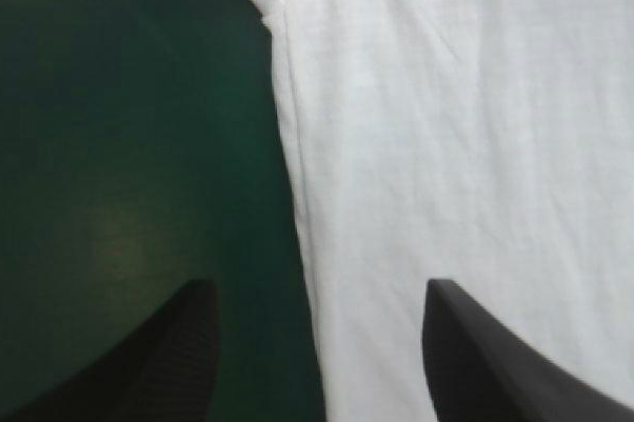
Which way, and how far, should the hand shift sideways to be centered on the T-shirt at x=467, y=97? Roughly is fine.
right by 5cm
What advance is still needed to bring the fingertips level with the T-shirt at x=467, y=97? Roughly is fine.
8cm
